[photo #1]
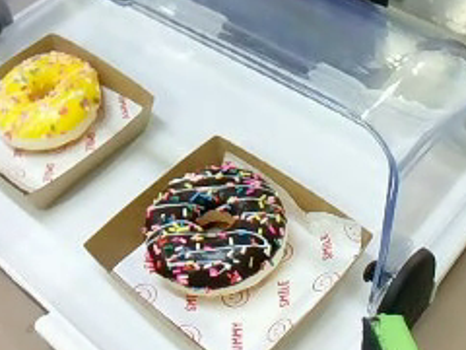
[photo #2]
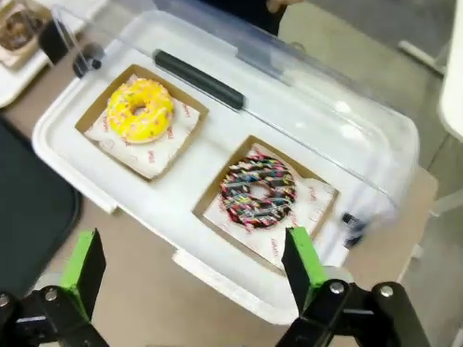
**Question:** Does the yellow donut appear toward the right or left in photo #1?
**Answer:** left

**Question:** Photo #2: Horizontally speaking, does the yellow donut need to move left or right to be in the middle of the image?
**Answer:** right

